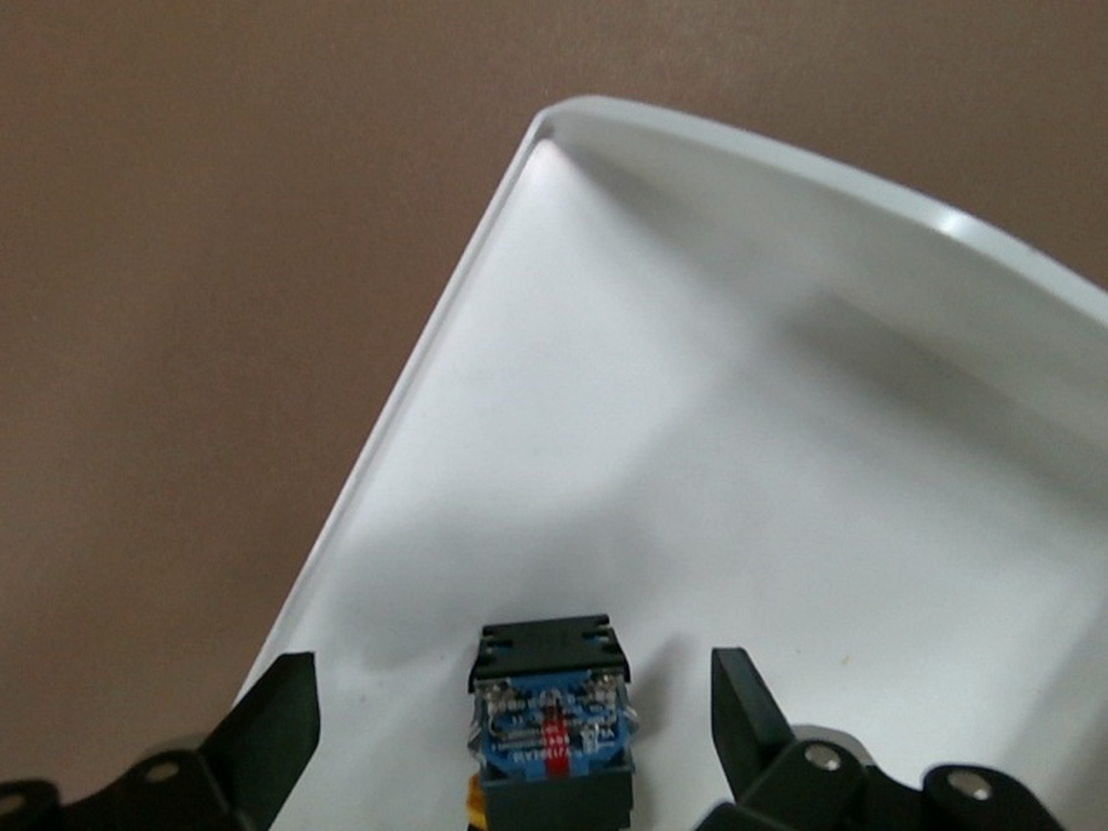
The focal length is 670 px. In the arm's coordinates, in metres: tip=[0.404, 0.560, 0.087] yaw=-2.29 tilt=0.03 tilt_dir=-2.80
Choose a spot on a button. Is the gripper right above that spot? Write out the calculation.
Button: pixel (551, 726)
Going straight down, the gripper lands at: (514, 662)
Offset right in the image ≈ 0.009 m
Offset up in the image ≈ -0.004 m
Image right, in the arm's axes = (cos(yaw), sin(yaw)) = (cos(-2.29), sin(-2.29)) = (-0.659, -0.752)
Image up, in the arm's axes = (-sin(yaw), cos(yaw)) = (0.752, -0.659)
Move = offset right · image right + offset up · image up = 0.009 · (-0.659, -0.752) + (-0.004) · (0.752, -0.659) = (-0.009, -0.004) m
Target = tip + move = (0.404, 0.560) + (-0.009, -0.004) = (0.395, 0.556) m
Distance to move = √((-0.009)² + (-0.004)²) = 0.010 m
Lined up (within 0.02 m)? 0.010 < 0.02, so yes
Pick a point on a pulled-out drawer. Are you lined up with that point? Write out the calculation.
Pulled-out drawer: pixel (729, 433)
Going straight down, the gripper lands at: (514, 662)
Offset right in the image ≈ 0.055 m
Offset up in the image ≈ 0.054 m
Image right, in the arm's axes = (cos(yaw), sin(yaw)) = (cos(-2.29), sin(-2.29)) = (-0.659, -0.752)
Image up, in the arm's axes = (-sin(yaw), cos(yaw)) = (0.752, -0.659)
Move = offset right · image right + offset up · image up = 0.055 · (-0.659, -0.752) + 0.054 · (0.752, -0.659) = (0.004, -0.077) m
Target = tip + move = (0.404, 0.560) + (0.004, -0.077) = (0.408, 0.483) m
Distance to move = √(0.004² + (-0.077)²) = 0.077 m
Lined up (within 0.02 m)? 0.077 ≥ 0.02, so no
